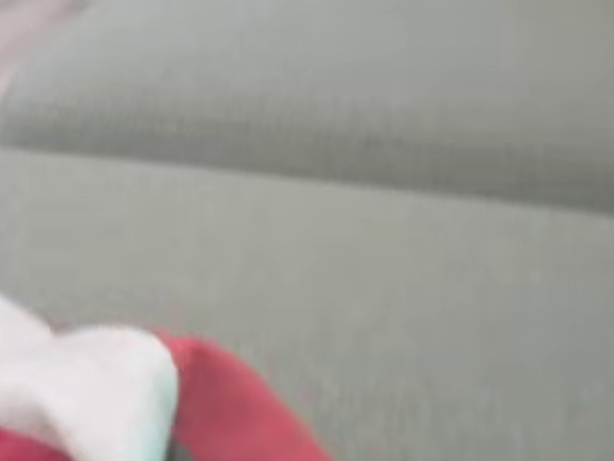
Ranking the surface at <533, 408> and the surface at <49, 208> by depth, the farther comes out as the surface at <49, 208>.
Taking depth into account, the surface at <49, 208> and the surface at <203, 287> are 3 inches apart.
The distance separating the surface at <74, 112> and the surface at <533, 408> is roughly 15 inches.
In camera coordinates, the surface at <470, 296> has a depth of 10 inches.
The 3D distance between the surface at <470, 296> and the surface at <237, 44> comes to 13 inches.
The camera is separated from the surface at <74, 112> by 20 inches.
